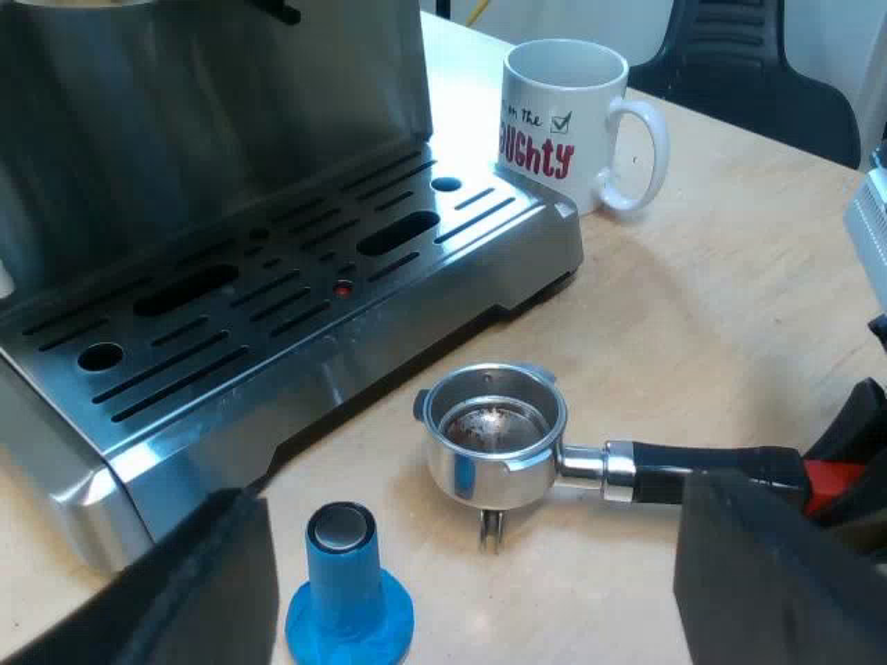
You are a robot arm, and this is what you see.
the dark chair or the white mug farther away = the dark chair
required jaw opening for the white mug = 4.3 inches
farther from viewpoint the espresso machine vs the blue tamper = the espresso machine
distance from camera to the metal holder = 14.2 inches
